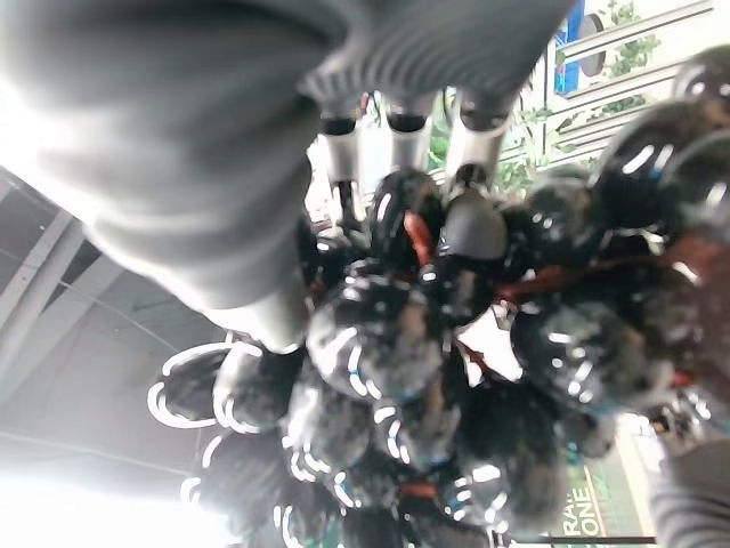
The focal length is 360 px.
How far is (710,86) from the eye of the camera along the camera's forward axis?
0.223 ft

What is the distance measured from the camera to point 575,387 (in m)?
0.069

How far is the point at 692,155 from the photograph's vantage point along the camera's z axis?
61 millimetres

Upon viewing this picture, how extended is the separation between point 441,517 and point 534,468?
0.030 meters

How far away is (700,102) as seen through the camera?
65 millimetres

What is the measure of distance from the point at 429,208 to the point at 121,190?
65 millimetres

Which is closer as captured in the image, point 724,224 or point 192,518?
point 724,224

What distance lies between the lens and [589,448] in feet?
0.258

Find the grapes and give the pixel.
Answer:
(422, 376)

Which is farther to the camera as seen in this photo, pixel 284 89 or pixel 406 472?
pixel 406 472

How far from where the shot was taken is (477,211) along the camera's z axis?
0.080 metres

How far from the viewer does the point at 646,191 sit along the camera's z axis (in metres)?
0.068

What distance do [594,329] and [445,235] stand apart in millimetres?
35

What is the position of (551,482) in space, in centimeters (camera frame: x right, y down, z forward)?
(3.9, 3.7, 7.0)

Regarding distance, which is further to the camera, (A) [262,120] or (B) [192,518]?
(B) [192,518]

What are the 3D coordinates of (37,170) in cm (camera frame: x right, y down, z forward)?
(-4.1, -1.6, 4.6)

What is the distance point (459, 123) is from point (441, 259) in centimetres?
4.2

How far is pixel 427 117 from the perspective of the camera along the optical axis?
0.103m
